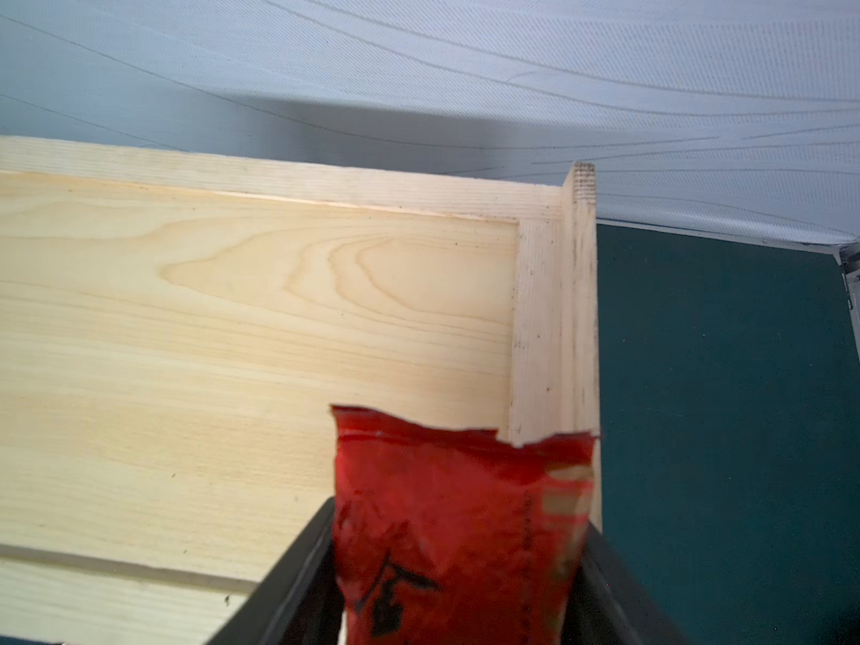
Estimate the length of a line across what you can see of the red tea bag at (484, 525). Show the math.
True size ≈ 4.8 cm
Opposite edges: (334, 525), (586, 525)
Size in pixels = 586 - 334 = 252 px
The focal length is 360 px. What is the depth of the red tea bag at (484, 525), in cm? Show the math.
Distance from the camera = focal length * true size / size in pixels = 360 * 4.8 / 252 = 6.9 cm
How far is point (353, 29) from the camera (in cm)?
26.8
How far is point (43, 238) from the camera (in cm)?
16.3
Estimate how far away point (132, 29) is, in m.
0.300
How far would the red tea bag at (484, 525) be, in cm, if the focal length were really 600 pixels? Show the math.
Distance from the camera = focal length * true size / size in pixels = 600 * 4.8 / 252 = 11.4 cm
